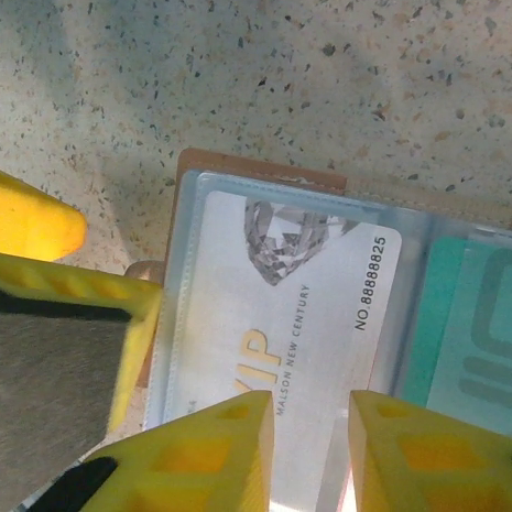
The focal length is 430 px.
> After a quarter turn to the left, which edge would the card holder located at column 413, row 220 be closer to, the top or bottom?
top
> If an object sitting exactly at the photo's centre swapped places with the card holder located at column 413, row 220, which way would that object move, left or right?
right
